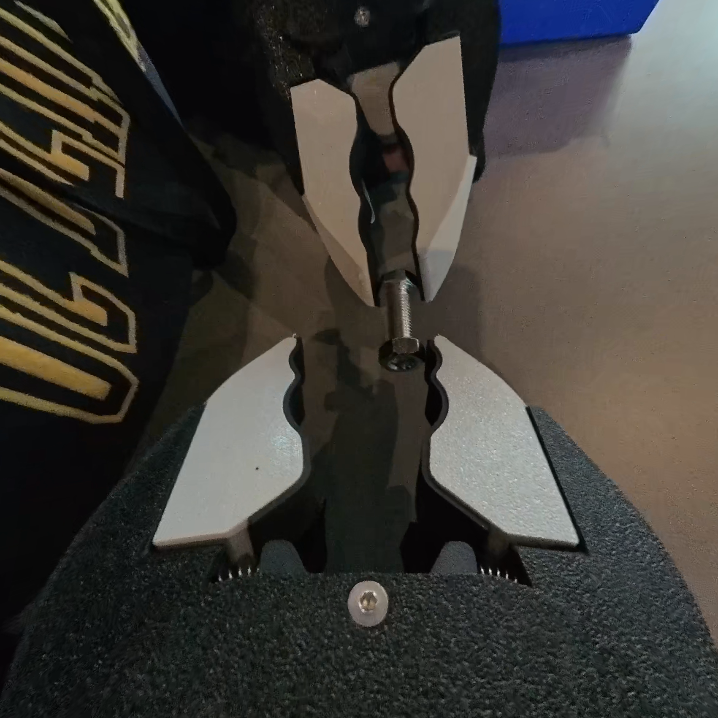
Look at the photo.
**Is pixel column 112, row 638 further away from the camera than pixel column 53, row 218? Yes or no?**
No.

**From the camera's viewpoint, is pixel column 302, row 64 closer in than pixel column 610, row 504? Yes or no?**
No.

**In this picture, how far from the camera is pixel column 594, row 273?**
188 millimetres.

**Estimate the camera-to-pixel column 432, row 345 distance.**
117 millimetres.

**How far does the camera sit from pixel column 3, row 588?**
91 millimetres.

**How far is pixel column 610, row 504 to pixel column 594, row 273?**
168 millimetres.

